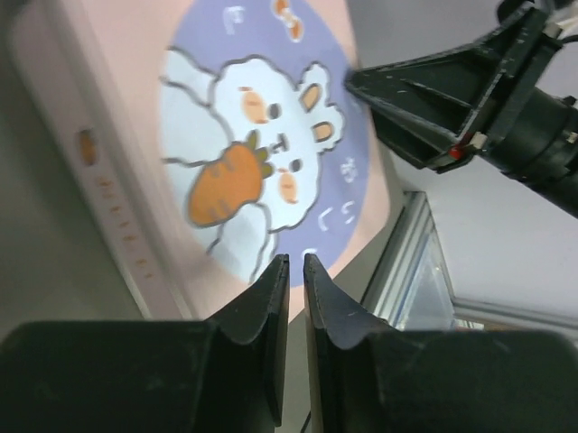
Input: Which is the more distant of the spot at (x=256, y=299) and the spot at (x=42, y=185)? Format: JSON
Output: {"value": "spot at (x=42, y=185)"}
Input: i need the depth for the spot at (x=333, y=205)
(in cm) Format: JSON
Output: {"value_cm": 21.8}
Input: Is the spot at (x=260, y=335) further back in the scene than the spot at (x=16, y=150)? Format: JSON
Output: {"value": false}
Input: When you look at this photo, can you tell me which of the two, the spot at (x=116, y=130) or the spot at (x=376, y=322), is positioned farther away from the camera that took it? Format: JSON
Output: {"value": "spot at (x=116, y=130)"}
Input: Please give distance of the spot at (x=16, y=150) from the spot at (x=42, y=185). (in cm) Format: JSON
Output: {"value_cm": 1.7}
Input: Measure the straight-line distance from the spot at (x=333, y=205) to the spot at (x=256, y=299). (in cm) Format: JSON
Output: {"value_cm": 13.2}
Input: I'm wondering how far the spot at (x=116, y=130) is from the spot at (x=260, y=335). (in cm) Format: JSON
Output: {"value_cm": 9.0}
